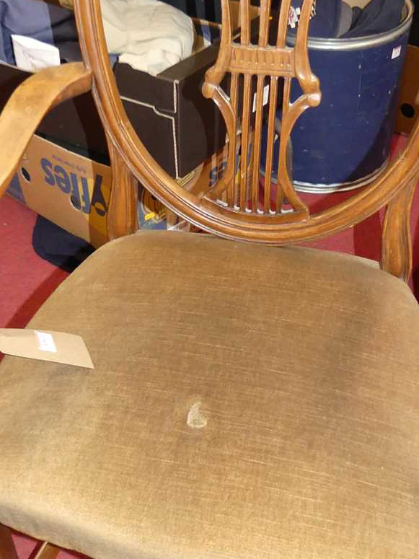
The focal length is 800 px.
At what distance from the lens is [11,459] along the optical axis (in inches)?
33.2

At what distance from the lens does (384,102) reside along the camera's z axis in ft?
6.26

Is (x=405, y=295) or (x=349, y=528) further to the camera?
(x=405, y=295)

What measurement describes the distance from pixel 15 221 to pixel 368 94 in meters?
0.90

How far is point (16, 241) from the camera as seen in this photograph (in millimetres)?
1940

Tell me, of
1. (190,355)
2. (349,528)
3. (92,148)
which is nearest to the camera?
(349,528)

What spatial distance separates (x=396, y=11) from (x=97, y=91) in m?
1.02

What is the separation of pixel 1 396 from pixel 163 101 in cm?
76

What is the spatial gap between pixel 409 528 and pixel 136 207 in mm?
594

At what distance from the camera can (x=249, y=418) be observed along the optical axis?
86 cm

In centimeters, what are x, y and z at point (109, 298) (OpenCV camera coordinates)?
(-13, 3, 102)

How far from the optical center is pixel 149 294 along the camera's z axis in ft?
3.34

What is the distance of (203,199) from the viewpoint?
1096 mm

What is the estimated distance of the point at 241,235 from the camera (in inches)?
43.4

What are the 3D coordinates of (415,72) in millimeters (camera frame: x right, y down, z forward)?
(551, -555, 2191)

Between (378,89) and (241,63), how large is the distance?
935 mm

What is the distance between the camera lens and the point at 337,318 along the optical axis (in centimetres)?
98

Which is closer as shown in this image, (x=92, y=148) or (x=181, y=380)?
(x=181, y=380)

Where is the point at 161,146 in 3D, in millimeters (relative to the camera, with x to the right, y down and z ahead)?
(-93, -256, 1555)

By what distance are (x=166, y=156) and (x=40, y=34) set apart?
417mm

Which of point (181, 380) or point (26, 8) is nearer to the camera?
point (181, 380)

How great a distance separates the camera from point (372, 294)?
1022 millimetres

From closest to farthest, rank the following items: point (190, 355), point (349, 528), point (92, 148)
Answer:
point (349, 528) < point (190, 355) < point (92, 148)
